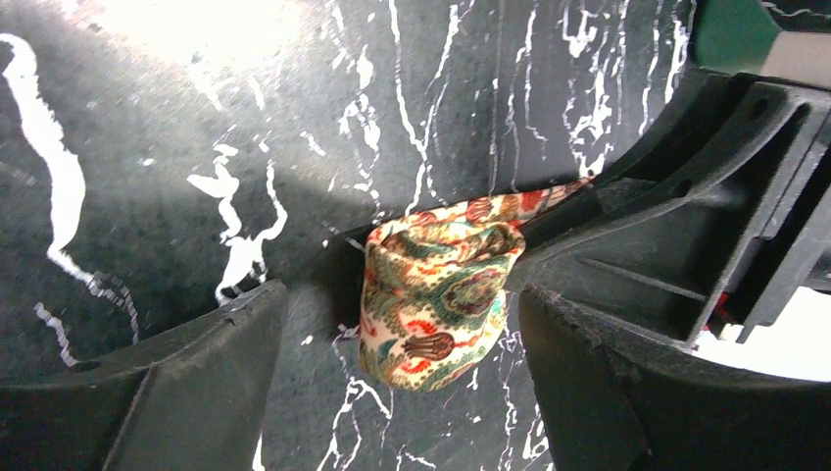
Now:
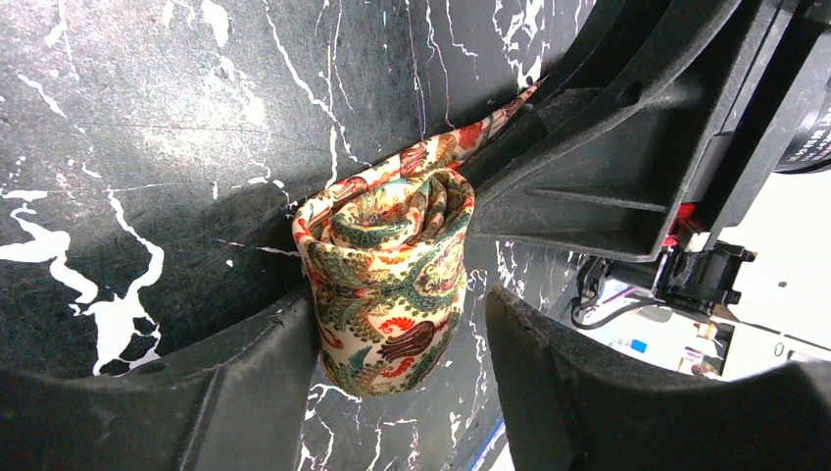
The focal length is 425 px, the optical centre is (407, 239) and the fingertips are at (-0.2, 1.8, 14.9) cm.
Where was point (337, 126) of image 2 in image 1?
[426, 164]
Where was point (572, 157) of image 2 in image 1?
[623, 236]
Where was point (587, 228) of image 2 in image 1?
[629, 306]
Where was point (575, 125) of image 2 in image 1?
[629, 207]
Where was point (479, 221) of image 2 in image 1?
[531, 277]
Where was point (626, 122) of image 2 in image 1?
[675, 212]
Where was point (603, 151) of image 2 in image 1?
[651, 237]
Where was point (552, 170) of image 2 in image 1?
[603, 244]
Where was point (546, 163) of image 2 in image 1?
[598, 236]
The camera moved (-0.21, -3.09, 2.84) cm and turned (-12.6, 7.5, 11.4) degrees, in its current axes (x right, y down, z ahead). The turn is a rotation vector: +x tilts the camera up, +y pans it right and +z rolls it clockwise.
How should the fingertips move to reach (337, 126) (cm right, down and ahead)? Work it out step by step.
In image 1: (426, 164)
Lens distortion: small
Without the rotation = (426, 164) rotated by (12.6, -7.5, -11.4) degrees = (344, 65)
Disparity in y = 65 - 126 = -61 px
Pixels from centre = 65 - 239 = -174 px
Depth = (focal length * move down - pixels from centre * move ahead) / disparity = (425 * (-3.09) - (-174) * 2.84) / (-61) = (-1313.25 - (-494.16)) / (-61) = -819.09 / (-61) = 13.4 cm
Right of the camera = (x - centre x) * depth / focal length = (337 - 407) * 13.4 / 425 = -2.2 cm
Down from the camera = (y - centre y) * depth / focal length = (126 - 239) * 13.4 / 425 = -3.6 cm
From the fingertips = (right, down, depth) - fingertips = (-2.2, -3.6, 13.4) - (-0.2, 1.8, 14.9) = (-2.0, -5.4, -1.5) cm
Between the fingers? no
